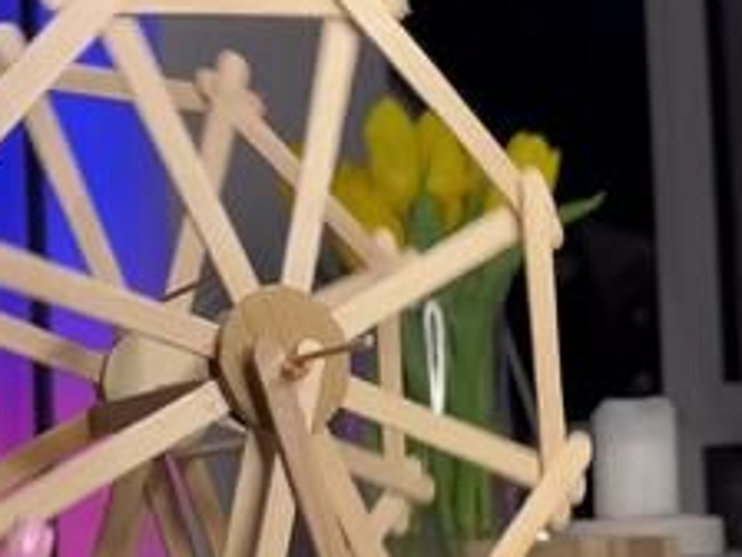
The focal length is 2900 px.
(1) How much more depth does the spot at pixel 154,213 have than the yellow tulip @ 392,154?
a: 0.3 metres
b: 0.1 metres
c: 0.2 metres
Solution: c
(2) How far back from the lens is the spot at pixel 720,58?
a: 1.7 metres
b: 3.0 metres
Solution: a
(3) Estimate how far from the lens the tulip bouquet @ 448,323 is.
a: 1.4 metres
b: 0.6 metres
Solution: a
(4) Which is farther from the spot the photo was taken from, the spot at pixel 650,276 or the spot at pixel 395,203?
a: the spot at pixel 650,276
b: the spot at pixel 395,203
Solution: a
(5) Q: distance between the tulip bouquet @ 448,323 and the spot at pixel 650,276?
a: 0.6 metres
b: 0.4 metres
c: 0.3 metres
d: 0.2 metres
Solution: b
